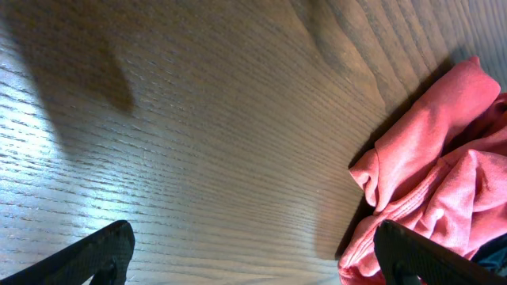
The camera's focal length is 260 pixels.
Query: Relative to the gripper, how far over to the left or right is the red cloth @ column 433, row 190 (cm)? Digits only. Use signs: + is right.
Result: +15.7
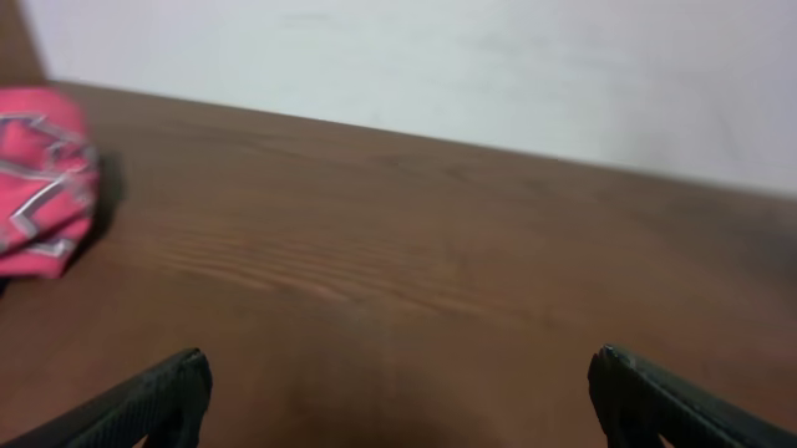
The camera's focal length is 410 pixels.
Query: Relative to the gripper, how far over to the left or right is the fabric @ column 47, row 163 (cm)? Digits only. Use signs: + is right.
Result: -28.1
